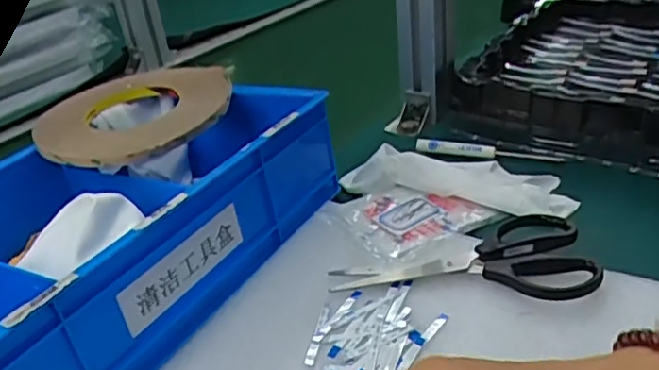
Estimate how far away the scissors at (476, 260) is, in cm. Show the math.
Opposite edges: (346, 283), (591, 293)
Physical size parallel to the image plane: about 16.2 cm
Size in pixels = sqrt((591 - 346)^2 + (293 - 283)^2) = 245 px
Focal length: about 620 px
Distance = focal length * physical size / size in pixels = 620 * 16.2 / 245 = 41.0 cm
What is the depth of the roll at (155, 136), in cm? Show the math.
Opposite edges: (36, 148), (232, 88)
Physical size parallel to the image plane: about 16.9 cm
Size in pixels = sqrt((232 - 36)^2 + (148 - 88)^2) = 205 px
Distance = focal length * physical size / size in pixels = 620 * 16.9 / 205 = 51.1 cm
